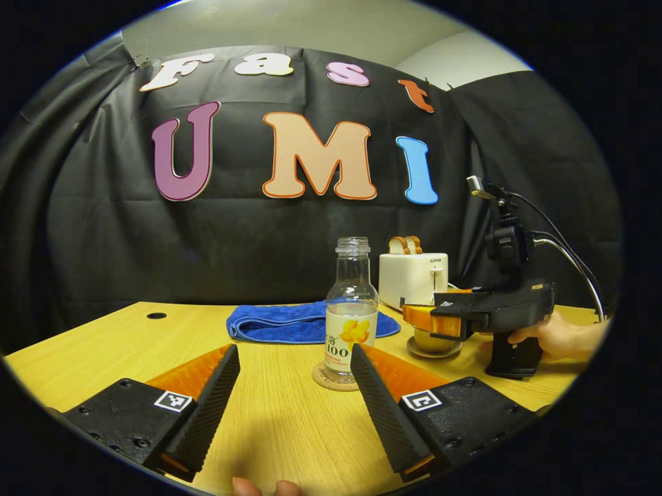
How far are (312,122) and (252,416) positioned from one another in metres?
0.777

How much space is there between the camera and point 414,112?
2.483 feet

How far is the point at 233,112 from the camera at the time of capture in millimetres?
506

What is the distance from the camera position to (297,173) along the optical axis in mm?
576

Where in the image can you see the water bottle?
(352, 320)

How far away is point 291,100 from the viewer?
1.835ft

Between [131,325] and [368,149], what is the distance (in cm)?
89.4

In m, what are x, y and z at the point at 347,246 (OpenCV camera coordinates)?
(0.017, -0.001, 0.233)

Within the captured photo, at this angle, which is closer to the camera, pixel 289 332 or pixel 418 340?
pixel 418 340

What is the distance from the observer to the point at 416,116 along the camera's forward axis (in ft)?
2.497

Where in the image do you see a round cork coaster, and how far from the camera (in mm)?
(323, 380), 231 mm

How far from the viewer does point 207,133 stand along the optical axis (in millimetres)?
400

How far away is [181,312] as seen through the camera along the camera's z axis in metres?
0.467

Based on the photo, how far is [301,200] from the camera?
595 millimetres

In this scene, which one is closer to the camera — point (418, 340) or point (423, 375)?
point (423, 375)

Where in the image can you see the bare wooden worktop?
[268, 427]

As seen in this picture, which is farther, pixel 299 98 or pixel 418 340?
pixel 299 98

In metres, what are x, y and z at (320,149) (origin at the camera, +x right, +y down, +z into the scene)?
(-0.021, -0.330, 0.590)

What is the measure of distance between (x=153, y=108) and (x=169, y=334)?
0.815 m

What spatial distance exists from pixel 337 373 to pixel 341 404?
4.6 centimetres
